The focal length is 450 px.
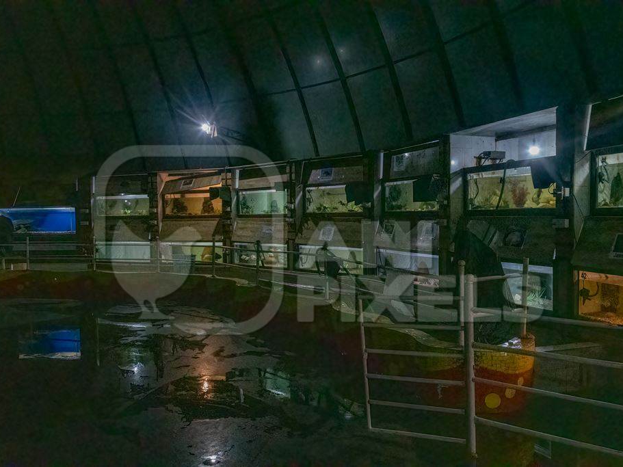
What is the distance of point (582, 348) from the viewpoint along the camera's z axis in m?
7.07

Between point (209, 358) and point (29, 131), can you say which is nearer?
point (209, 358)

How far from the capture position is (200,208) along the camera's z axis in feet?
73.8

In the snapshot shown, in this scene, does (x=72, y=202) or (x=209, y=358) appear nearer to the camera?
(x=209, y=358)

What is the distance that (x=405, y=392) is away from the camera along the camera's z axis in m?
6.48

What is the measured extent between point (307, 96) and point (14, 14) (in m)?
14.1

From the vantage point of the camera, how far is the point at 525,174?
1039 centimetres

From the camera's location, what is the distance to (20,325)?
431 inches

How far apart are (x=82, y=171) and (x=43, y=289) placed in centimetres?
827

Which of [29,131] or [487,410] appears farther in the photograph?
[29,131]

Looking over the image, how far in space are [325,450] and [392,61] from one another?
1156 cm

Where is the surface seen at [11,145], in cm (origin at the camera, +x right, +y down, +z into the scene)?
(-1471, -429, 2192)

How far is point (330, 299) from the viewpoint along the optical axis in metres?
10.9

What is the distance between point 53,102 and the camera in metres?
20.9

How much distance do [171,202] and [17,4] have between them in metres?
10.6

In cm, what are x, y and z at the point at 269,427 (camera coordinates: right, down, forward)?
(-50, 235, 541)

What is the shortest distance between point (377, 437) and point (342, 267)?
701cm

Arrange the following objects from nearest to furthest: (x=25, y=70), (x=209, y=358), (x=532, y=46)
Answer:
1. (x=209, y=358)
2. (x=532, y=46)
3. (x=25, y=70)

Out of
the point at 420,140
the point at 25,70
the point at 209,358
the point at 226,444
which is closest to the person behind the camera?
the point at 226,444

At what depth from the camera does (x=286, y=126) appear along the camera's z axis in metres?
17.4

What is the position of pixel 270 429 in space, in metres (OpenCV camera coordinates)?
(-0.49, 2.35, 5.37)

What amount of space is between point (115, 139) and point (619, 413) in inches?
847

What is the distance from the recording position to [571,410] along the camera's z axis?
5.58m
